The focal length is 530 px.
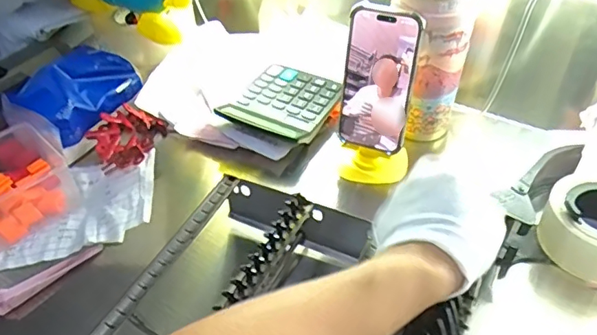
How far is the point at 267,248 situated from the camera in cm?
41.9

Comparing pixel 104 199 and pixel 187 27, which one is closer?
pixel 104 199

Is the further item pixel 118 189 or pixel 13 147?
pixel 13 147

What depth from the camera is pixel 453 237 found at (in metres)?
0.333

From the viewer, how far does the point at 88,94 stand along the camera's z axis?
61.9 cm

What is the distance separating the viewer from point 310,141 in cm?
63.5

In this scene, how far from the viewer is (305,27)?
752mm

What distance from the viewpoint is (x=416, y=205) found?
361 millimetres

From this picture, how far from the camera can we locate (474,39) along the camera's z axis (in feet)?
2.247

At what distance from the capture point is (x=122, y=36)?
0.721 meters

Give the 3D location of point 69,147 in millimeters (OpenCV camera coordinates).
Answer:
(-263, -23, 606)

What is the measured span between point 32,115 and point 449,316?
0.488 m

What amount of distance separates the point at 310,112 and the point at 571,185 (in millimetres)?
297

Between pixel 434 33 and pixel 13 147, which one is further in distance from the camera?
pixel 13 147

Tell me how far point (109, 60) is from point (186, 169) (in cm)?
16.7

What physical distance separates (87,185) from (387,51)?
357 mm

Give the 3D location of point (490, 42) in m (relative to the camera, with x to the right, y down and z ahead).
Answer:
(0.251, -0.164, 0.687)

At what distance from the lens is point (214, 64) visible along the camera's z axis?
725 mm

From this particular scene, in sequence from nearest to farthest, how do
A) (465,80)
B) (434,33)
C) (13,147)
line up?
(434,33)
(13,147)
(465,80)

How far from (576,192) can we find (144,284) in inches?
15.60

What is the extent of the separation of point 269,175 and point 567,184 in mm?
310

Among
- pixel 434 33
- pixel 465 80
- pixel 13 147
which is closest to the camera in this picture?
pixel 434 33

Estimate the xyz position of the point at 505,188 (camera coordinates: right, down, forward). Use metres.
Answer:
(0.191, 0.019, 0.483)
